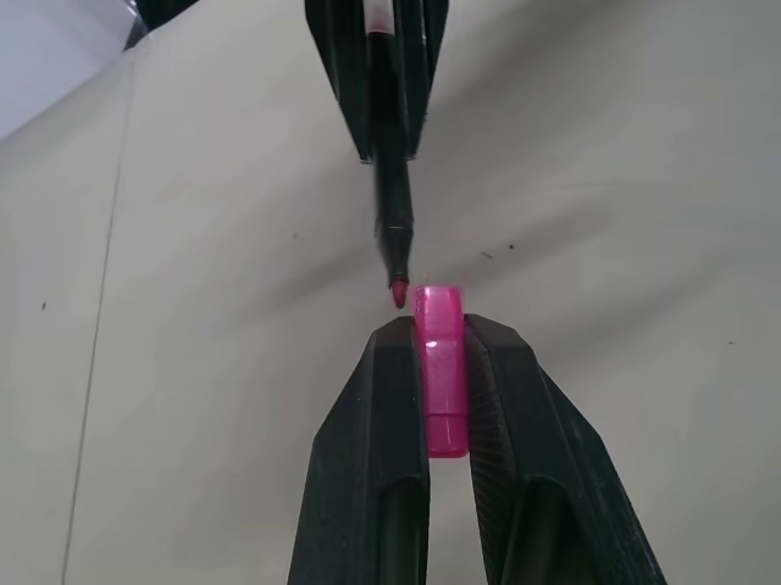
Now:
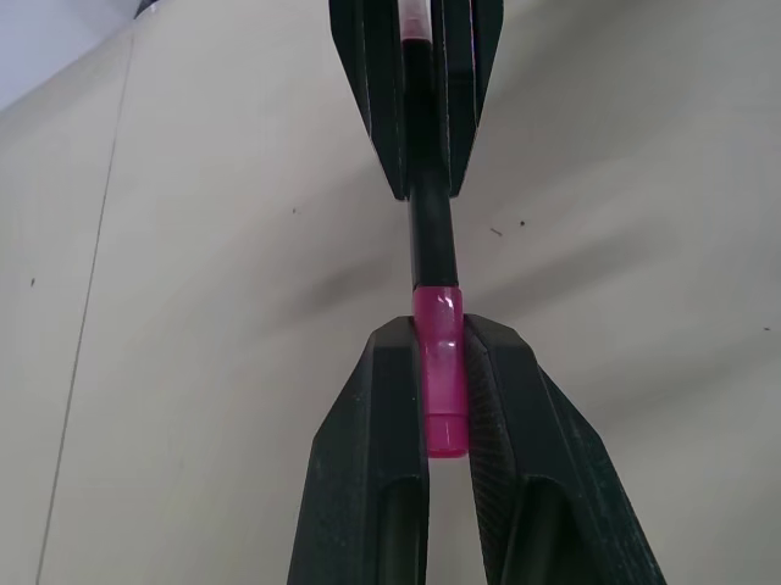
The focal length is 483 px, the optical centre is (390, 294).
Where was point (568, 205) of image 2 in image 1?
[541, 182]
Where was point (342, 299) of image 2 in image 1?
[332, 278]
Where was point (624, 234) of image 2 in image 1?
[593, 207]
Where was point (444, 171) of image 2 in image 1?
[408, 137]
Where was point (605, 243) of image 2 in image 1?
[576, 215]
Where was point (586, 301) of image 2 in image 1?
[557, 269]
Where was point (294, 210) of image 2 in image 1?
[288, 199]
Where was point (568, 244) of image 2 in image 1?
[541, 218]
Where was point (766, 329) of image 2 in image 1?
[722, 287]
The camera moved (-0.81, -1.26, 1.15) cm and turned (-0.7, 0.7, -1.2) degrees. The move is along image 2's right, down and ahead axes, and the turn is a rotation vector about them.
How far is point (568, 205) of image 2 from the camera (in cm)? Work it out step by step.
Same point in image 1: (541, 182)
Lens distortion: small
Without the rotation = (541, 182) rotated by (0.7, -0.7, 1.2) degrees = (537, 179)
Shift in x = 537 − 568 = -31 px
Pixels from centre = 537 − 390 = 147 px
Depth = (focal length × move right − pixels from centre × move ahead) / shift = (483 × (-0.81) − 147 × 1.15) / (-31) = (-391.23 − 169.05) / (-31) = -560.28 / (-31) = 18.1 cm
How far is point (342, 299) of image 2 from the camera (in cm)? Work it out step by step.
Same point in image 1: (332, 278)
Lens distortion: small
Without the rotation = (332, 278) rotated by (0.7, -0.7, 1.2) degrees = (326, 271)
Shift in y = 271 − 299 = -28 px
Pixels from centre = 271 − 294 = -23 px
Depth = (focal length × move down − pixels from centre × move ahead) / shift = (483 × (-1.26) − (-23) × 1.15) / (-28) = (-608.58 − (-26.45)) / (-28) = -582.13 / (-28) = 20.8 cm
